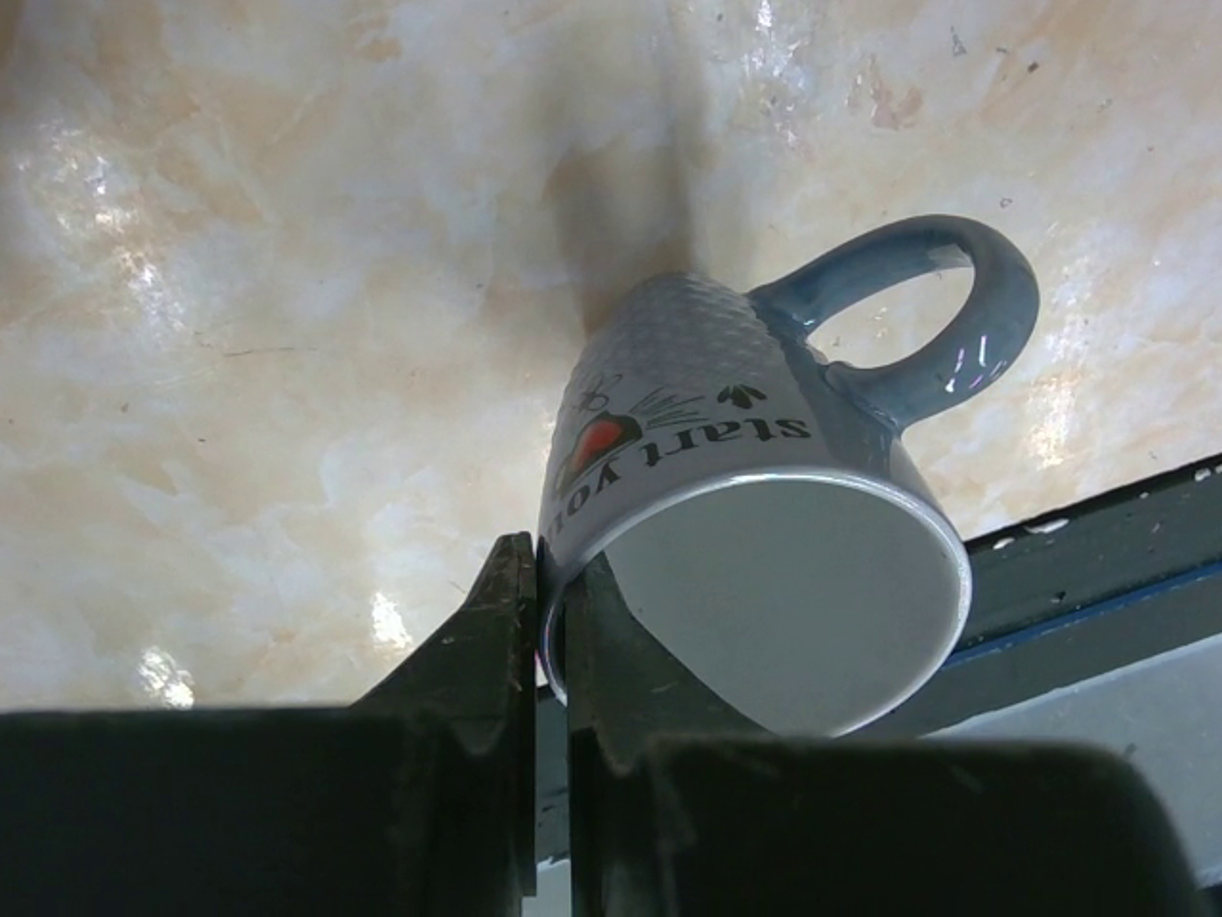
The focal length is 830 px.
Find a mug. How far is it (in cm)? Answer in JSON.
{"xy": [732, 476], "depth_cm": 11.1}
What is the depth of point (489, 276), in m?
0.192
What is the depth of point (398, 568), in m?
0.246
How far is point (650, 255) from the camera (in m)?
0.197
